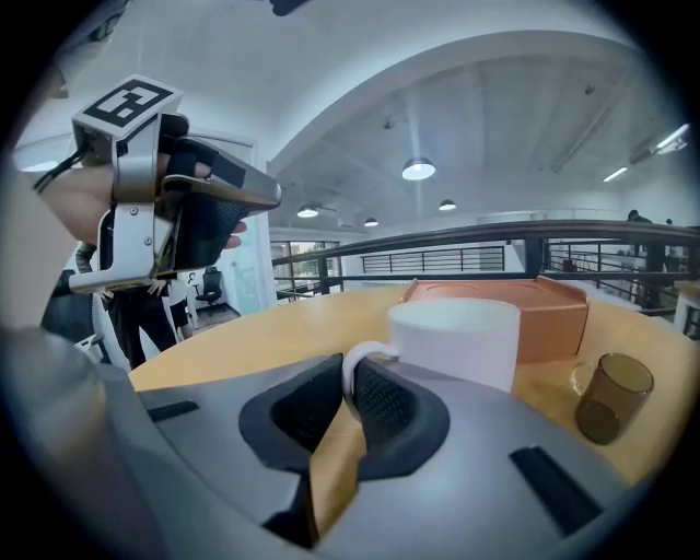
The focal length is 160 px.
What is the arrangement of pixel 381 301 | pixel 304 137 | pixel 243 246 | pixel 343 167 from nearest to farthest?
pixel 381 301 < pixel 304 137 < pixel 243 246 < pixel 343 167

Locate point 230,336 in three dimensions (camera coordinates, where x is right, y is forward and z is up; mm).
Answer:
(-260, 303, -129)

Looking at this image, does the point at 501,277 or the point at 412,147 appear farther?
the point at 412,147

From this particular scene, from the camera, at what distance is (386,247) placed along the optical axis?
929mm

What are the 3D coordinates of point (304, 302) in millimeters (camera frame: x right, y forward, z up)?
(-162, 577, -90)

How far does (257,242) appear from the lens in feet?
5.136

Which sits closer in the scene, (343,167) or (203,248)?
(203,248)

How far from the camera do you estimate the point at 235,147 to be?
133.4 cm

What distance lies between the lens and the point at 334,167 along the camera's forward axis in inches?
150.49

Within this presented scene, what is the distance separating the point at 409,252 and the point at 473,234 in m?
5.934

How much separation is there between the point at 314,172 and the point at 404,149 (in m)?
2.307

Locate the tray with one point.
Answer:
[552,317]

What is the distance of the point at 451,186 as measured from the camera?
442.1 centimetres

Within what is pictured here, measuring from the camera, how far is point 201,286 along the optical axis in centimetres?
330.2

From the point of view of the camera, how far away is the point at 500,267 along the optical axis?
4.163 metres

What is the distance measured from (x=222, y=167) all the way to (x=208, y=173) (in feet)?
0.043

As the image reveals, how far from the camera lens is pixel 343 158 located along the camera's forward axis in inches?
135.68

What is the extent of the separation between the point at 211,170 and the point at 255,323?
14.98 inches
